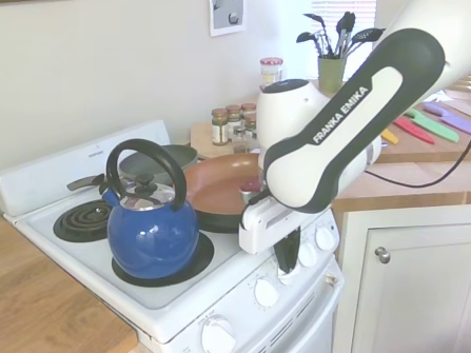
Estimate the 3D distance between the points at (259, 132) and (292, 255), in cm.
25.2
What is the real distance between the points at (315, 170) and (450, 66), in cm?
16.5
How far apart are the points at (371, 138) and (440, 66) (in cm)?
9.1
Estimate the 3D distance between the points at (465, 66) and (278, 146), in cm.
20.3
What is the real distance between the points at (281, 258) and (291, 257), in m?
0.02
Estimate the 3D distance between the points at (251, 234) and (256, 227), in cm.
1.5
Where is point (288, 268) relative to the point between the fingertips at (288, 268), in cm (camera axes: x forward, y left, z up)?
-1.9, 0.5, 0.5
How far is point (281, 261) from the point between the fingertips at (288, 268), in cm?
2.4
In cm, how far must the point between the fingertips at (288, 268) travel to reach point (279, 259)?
2.7
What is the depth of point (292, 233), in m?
0.71
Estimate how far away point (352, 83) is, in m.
0.42
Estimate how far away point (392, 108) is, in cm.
40.0
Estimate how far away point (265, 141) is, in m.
0.61
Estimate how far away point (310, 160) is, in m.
0.47
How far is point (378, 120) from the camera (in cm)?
41.1
